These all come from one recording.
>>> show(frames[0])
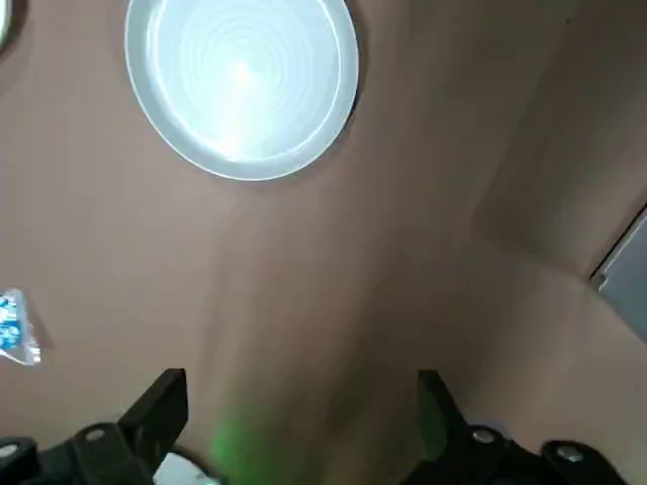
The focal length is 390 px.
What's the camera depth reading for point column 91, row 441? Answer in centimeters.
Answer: That's 9.4 cm.
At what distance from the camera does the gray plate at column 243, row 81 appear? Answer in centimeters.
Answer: About 32.7 cm from the camera.
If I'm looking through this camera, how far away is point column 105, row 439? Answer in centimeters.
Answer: About 9.5 cm from the camera.
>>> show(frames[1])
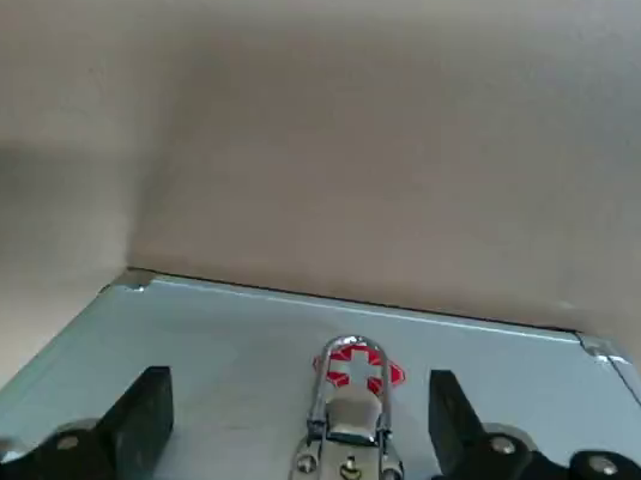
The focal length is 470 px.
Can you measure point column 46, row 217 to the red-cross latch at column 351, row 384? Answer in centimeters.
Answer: I'd say 17.5 cm.
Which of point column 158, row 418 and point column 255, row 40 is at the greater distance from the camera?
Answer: Point column 255, row 40 is the more distant one.
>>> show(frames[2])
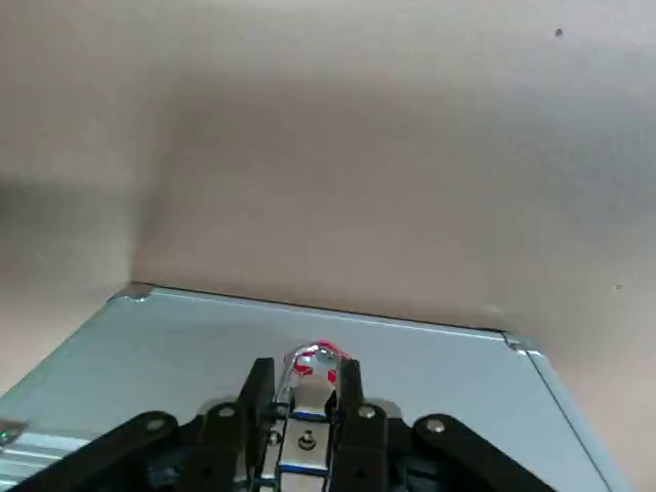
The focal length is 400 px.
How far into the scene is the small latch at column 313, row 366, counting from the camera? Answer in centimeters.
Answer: 18.0 cm.
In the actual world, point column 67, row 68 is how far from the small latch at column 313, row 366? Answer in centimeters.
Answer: That's roughly 18.8 cm.
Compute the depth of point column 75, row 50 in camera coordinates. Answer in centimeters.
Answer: 19.0 cm, roughly.
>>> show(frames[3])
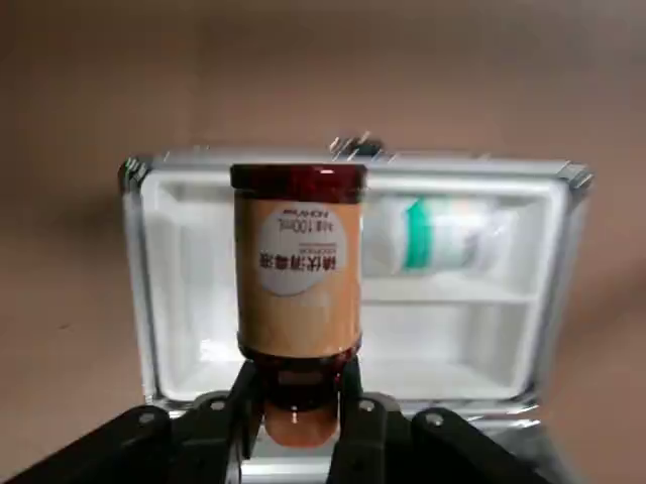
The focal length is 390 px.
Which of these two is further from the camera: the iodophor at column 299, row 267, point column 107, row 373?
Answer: I think point column 107, row 373.
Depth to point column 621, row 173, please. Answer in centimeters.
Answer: Somewhere near 33.4 cm.
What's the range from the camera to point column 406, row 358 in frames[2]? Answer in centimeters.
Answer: 20.0 cm or so.
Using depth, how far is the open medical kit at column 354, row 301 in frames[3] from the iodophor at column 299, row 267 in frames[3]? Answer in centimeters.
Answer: Just about 2.4 cm.
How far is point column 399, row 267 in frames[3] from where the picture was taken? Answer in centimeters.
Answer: Roughly 21.8 cm.
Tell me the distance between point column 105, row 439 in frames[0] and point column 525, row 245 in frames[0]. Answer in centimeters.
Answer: Close to 40.2 cm.
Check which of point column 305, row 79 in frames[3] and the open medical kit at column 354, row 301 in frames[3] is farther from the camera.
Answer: Point column 305, row 79 in frames[3], I'd say.
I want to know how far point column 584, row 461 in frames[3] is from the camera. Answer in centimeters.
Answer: Around 42.3 cm.
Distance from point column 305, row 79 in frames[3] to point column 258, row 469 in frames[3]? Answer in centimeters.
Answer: Best guess: 27.4 cm.
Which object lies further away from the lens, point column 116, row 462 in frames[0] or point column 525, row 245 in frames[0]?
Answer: Point column 525, row 245 in frames[0].
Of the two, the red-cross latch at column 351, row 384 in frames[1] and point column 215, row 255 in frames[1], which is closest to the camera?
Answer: The red-cross latch at column 351, row 384 in frames[1] is nearer.
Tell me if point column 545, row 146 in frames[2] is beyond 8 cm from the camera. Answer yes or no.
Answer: yes
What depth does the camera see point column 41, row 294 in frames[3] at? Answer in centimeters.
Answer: Around 33.5 cm.
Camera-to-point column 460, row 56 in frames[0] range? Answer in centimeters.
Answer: Point column 460, row 56 in frames[0] sits about 31.7 cm away.
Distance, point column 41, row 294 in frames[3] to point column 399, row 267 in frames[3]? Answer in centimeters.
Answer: Straight line: 31.0 cm.
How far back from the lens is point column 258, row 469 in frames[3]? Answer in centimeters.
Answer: Approximately 24.1 cm.
